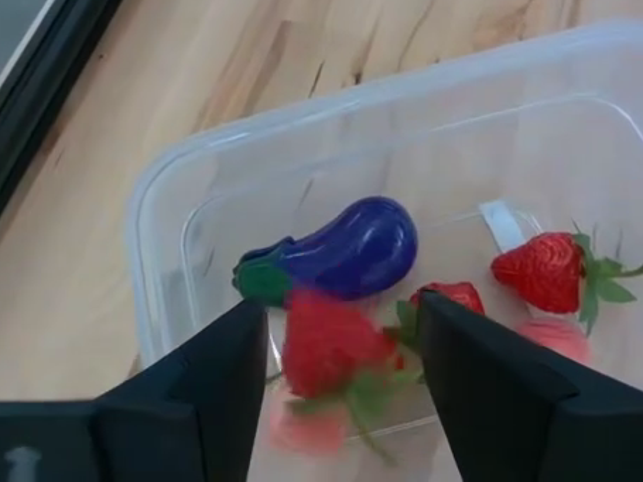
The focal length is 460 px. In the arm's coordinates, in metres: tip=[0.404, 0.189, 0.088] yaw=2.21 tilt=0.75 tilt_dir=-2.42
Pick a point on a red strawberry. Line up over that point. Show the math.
Red strawberry: at (334, 344)
Going straight down, the gripper lands at: (338, 350)
Offset right in the picture ≈ -0.002 m
Offset up in the picture ≈ 0.002 m
Picture right, in the arm's axes = (cos(yaw), sin(yaw)) = (cos(2.21), sin(2.21)) = (-0.597, 0.803)
Picture up, in the arm's axes = (-sin(yaw), cos(yaw)) = (-0.803, -0.597)
Move = offset right · picture right + offset up · picture up = -0.002 · (-0.597, 0.803) + 0.002 · (-0.803, -0.597) = (0.000, -0.003) m
Goal = tip + move = (0.404, 0.189) + (0.000, -0.003) = (0.404, 0.186) m
Distance to move = √(0.000² + (-0.003)²) = 0.003 m
Lined up before moving (within 0.02 m)? 0.003 < 0.02, so yes
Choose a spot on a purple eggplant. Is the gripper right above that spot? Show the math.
Purple eggplant: at (348, 250)
Going straight down, the gripper lands at: (338, 350)
Offset right in the picture ≈ 0.005 m
Offset up in the picture ≈ 0.036 m
Picture right, in the arm's axes = (cos(yaw), sin(yaw)) = (cos(2.21), sin(2.21)) = (-0.597, 0.803)
Picture up, in the arm's axes = (-sin(yaw), cos(yaw)) = (-0.803, -0.597)
Move = offset right · picture right + offset up · picture up = 0.005 · (-0.597, 0.803) + 0.036 · (-0.803, -0.597) = (-0.032, -0.017) m
Goal = tip + move = (0.404, 0.189) + (-0.032, -0.017) = (0.372, 0.172) m
Distance to move = √((-0.032)² + (-0.017)²) = 0.036 m
Lined up (within 0.02 m)? 0.036 ≥ 0.02, so no
